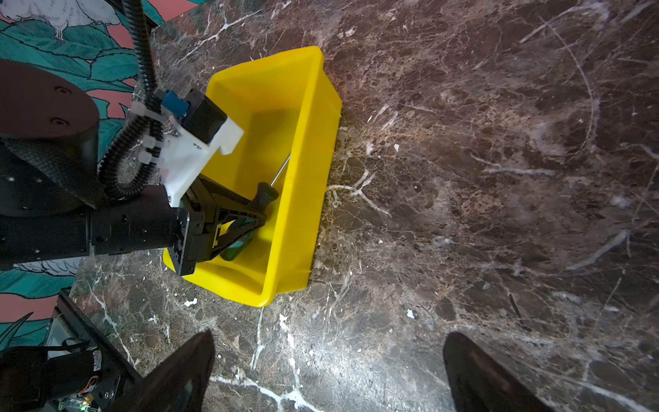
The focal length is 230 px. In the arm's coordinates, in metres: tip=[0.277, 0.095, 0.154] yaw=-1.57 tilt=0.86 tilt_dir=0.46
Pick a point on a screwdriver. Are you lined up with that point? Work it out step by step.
Screwdriver: pixel (266, 196)
Spot straight below the gripper: (397, 308)
Error right in the picture ≈ -0.139 m
Error up in the picture ≈ 0.115 m
Picture right, in the arm's axes = (cos(yaw), sin(yaw)) = (cos(-1.57), sin(-1.57)) = (0.001, -1.000)
Picture up, in the arm's axes = (-sin(yaw), cos(yaw)) = (1.000, 0.001)
Move = error right × picture right + error up × picture up = -0.139 × (0.001, -1.000) + 0.115 × (1.000, 0.001) = (0.115, 0.139) m
Target = tip + move = (0.277, 0.095) + (0.115, 0.139) = (0.392, 0.234) m
Distance to move = √(0.115² + 0.139²) = 0.180 m
Lined up (within 0.02 m)? 0.180 ≥ 0.02, so no
